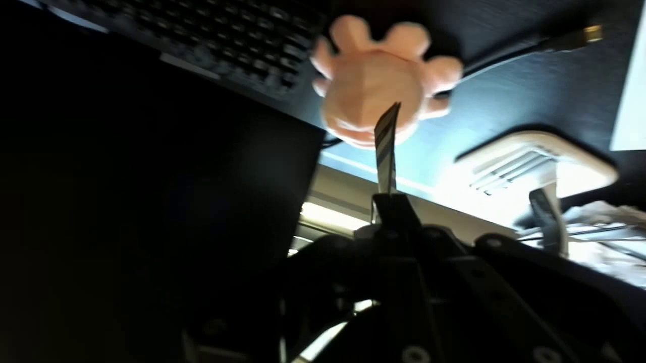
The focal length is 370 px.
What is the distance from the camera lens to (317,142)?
0.402m

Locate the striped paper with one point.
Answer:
[386, 146]

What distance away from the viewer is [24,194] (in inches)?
12.31

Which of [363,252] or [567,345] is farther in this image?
[363,252]

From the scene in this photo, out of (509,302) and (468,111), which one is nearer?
(509,302)

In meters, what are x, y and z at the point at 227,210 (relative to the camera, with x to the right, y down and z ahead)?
(-0.094, 0.027, 0.354)

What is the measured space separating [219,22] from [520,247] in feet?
1.190

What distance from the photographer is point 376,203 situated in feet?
0.520

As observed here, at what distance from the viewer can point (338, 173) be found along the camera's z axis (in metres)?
0.759

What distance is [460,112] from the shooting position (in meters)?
0.471

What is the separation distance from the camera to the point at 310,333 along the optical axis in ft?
0.362

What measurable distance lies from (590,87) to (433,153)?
0.221 meters

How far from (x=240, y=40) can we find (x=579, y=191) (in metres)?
0.522

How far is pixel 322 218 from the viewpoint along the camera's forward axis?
78.1 centimetres

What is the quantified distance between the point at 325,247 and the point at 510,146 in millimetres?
451

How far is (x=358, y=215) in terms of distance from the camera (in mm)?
740

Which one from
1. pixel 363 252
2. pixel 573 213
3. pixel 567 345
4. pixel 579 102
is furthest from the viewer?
pixel 573 213

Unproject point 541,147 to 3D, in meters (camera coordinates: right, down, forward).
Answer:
(0.278, -0.045, 0.476)
